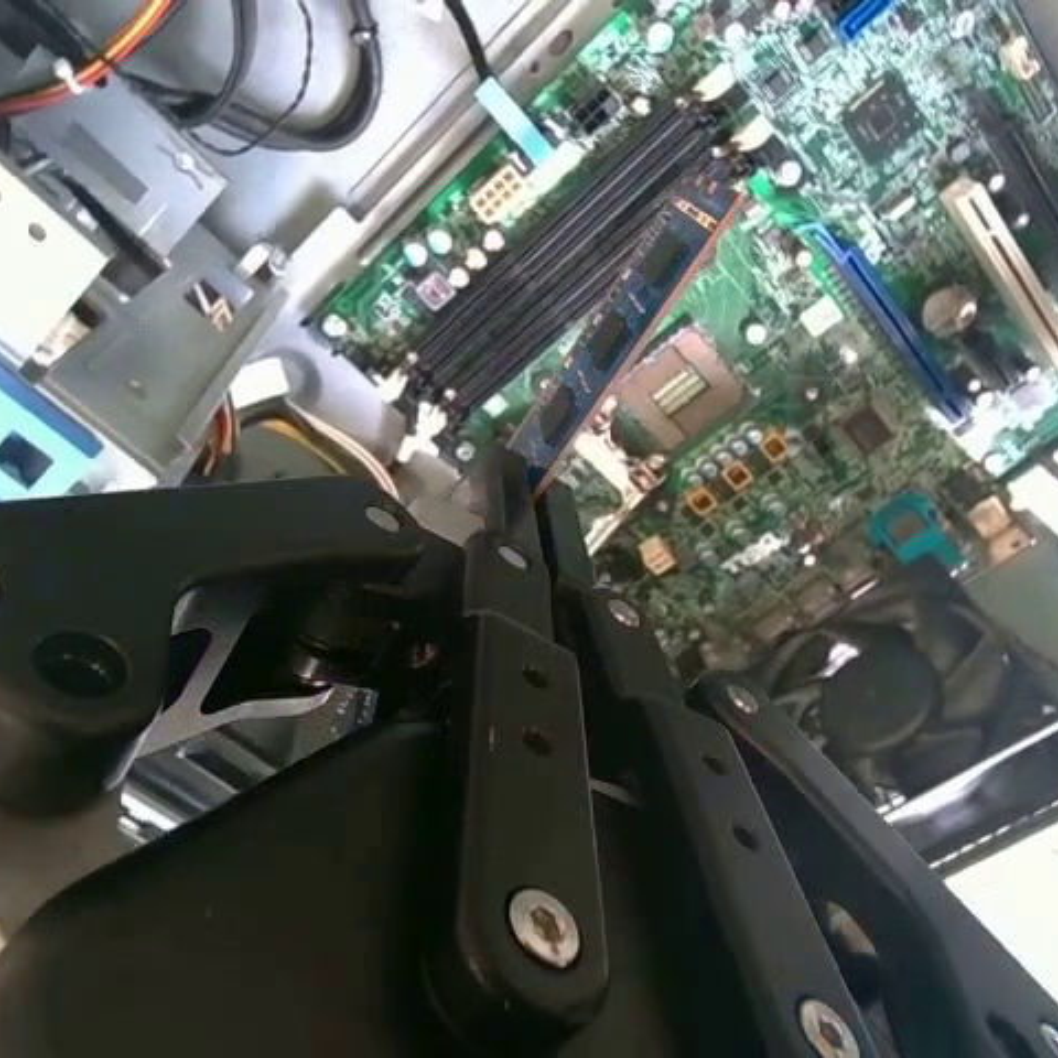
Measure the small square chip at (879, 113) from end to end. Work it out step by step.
Physical size ≈ 2.4 cm
Opposite edges: (864, 90), (902, 147)
Size in pixels = sqrt((902 - 864)^2 + (147 - 90)^2) = 69 px
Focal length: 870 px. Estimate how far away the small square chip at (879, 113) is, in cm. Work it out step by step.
Depth = focal length * physical size / size in pixels = 870 * 2.4 / 69 = 30.3 cm
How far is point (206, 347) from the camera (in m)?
0.263
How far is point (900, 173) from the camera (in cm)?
30.7
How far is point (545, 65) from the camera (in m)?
0.297
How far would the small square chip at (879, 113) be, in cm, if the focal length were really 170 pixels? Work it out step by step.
Depth = focal length * physical size / size in pixels = 170 * 2.4 / 69 = 5.9 cm
